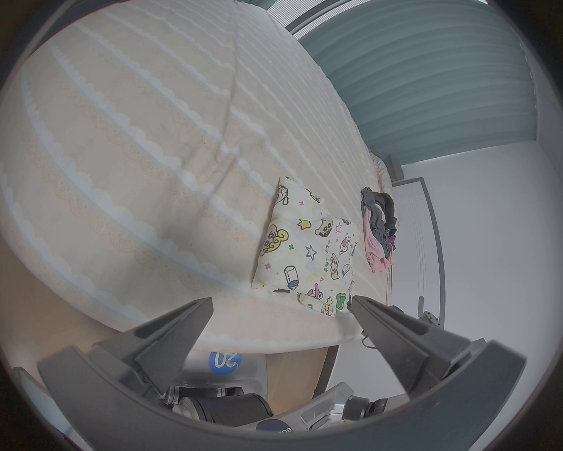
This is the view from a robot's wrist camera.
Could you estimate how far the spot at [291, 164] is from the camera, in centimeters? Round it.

30 centimeters

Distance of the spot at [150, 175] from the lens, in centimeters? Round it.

12 centimeters

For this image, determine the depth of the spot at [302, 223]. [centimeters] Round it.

23 centimeters

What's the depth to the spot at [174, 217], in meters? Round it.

0.14 meters

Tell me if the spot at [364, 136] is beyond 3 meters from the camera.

Nope

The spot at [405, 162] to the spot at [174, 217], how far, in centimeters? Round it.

221 centimeters

